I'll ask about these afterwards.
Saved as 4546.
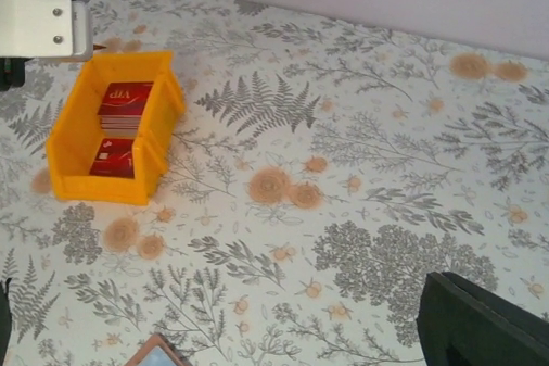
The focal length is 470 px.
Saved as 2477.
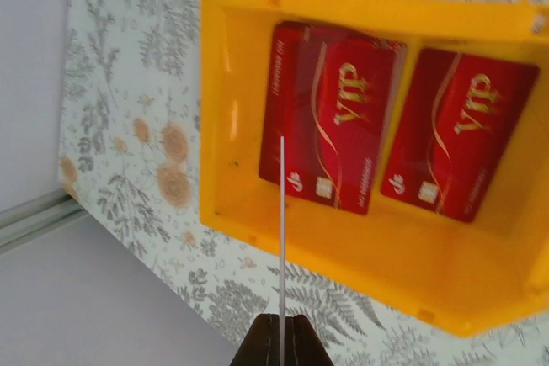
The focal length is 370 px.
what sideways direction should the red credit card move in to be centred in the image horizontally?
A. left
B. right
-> A. left
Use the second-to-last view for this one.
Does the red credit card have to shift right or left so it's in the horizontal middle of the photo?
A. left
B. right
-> B. right
